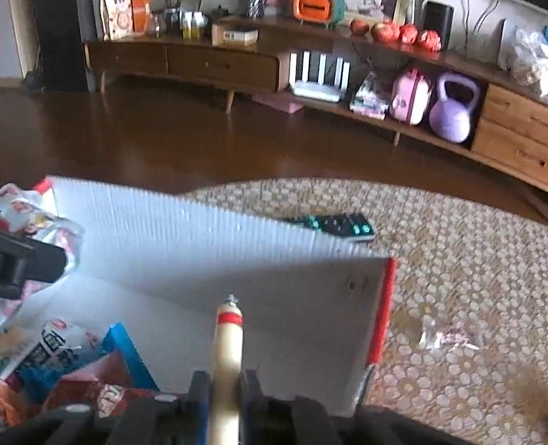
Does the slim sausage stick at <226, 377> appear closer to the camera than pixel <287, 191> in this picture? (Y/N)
Y.

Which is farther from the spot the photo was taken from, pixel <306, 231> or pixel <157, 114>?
It would be pixel <157, 114>.

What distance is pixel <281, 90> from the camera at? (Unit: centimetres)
About 176.3 cm.

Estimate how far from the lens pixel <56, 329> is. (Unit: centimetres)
Depth: 24.3 cm.

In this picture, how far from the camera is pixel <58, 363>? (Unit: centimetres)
Pixel <58, 363> sits about 23.4 cm away.

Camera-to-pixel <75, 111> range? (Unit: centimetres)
About 201.0 cm from the camera.

